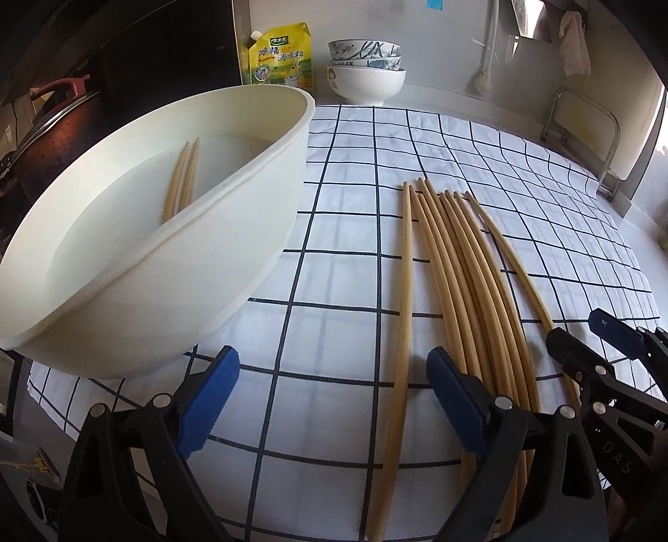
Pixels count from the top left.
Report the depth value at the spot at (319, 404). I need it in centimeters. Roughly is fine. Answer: 10 cm
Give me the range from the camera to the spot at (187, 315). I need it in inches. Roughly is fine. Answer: 3 in
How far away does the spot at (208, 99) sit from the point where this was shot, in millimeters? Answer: 196 mm
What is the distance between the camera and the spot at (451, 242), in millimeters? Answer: 157 mm
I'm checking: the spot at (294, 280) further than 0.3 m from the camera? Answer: No
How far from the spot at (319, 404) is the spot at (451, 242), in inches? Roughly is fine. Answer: 5 in
